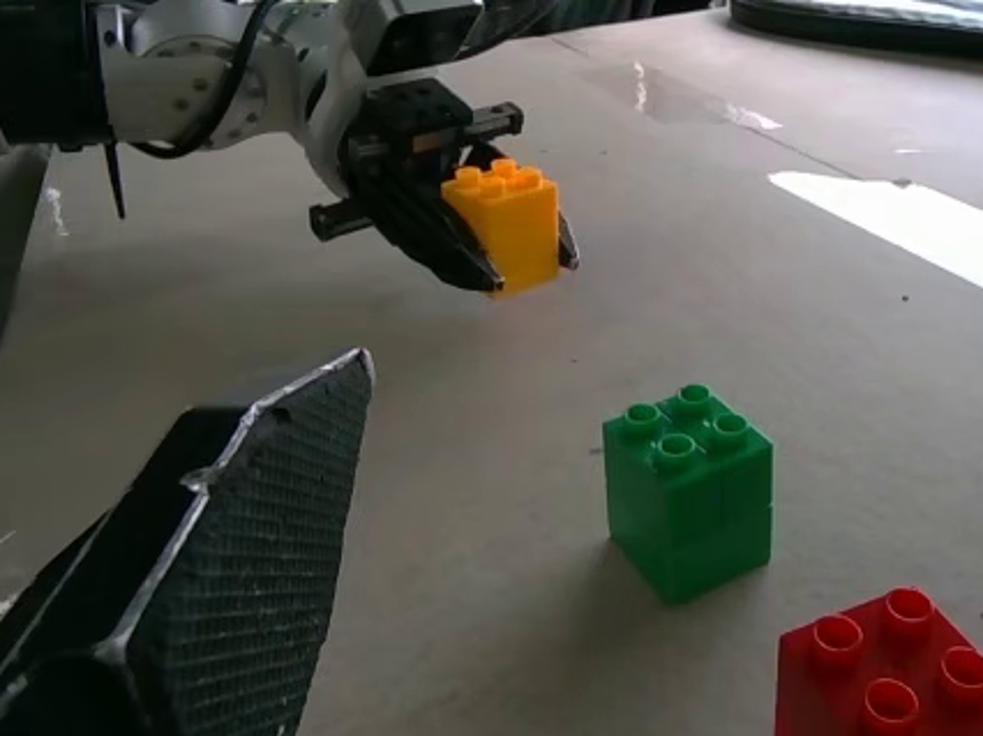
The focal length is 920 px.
Operator: How wide do my fingers need to spread to hold the green cube near (686, 487)? Report lengths in cm. Roughly is fine.
Robot: Around 4 centimetres
Operator: In the actual world, the green cube near (686, 487) is how far from the held yellow cube near (506, 220)? Report lengths in cm. Roughly is fine.
Robot: Around 17 centimetres
Operator: Which is at a greater distance from the camera, the green cube near (686, 487) or the red cube near (894, 711)?
Robot: The green cube
